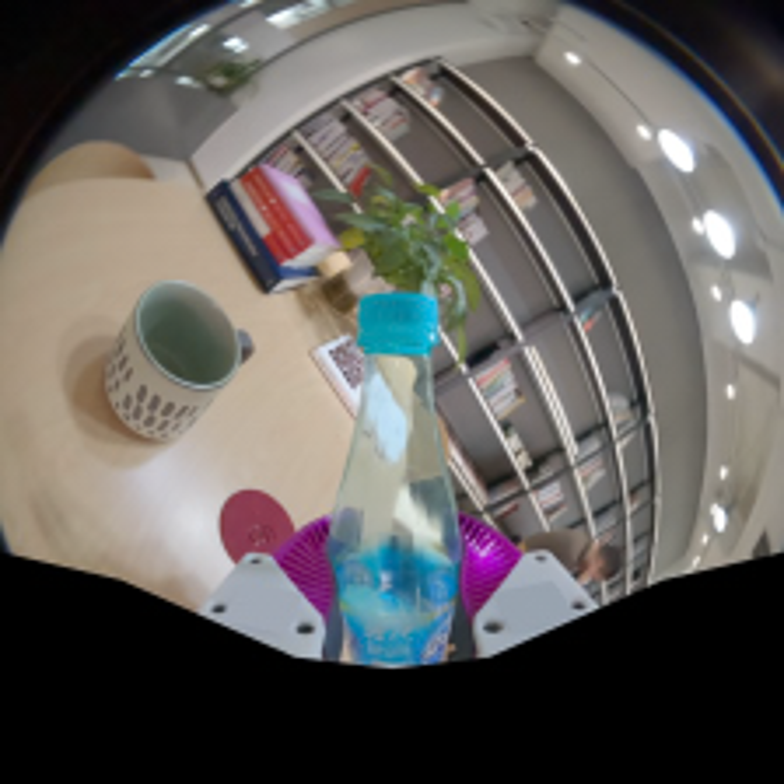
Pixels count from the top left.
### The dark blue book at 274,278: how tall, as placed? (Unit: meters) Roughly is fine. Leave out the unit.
0.05

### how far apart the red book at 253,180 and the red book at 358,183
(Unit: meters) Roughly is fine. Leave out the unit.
1.65

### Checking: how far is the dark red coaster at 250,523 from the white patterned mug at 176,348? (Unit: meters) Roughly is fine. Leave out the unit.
0.17

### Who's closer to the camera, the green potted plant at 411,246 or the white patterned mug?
white patterned mug

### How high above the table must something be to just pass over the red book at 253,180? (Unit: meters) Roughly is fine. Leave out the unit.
0.10

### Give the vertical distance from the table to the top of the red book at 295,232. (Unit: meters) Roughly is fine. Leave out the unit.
0.10

